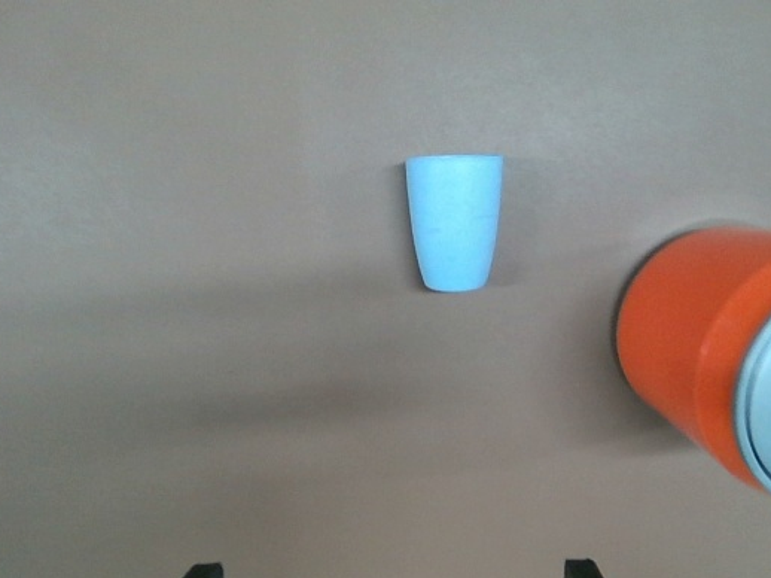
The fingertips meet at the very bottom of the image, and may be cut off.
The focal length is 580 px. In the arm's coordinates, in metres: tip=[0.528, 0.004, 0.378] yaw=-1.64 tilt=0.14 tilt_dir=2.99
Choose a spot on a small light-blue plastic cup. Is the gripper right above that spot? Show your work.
Small light-blue plastic cup: pixel (451, 189)
Where the gripper would land: (422, 320)
Error right in the image ≈ 0.025 m
Error up in the image ≈ 0.112 m
Image right, in the arm's axes = (cos(yaw), sin(yaw)) = (cos(-1.64), sin(-1.64)) = (-0.069, -0.998)
Image up, in the arm's axes = (-sin(yaw), cos(yaw)) = (0.998, -0.069)
Move = error right × image right + error up × image up = 0.025 × (-0.069, -0.998) + 0.112 × (0.998, -0.069) = (0.110, -0.033) m
Target = tip + move = (0.528, 0.004) + (0.110, -0.033) = (0.638, -0.029) m
Length of the move = √(0.110² + (-0.033)²) = 0.115 m
Lined up (within 0.02 m)? 0.115 ≥ 0.02, so no
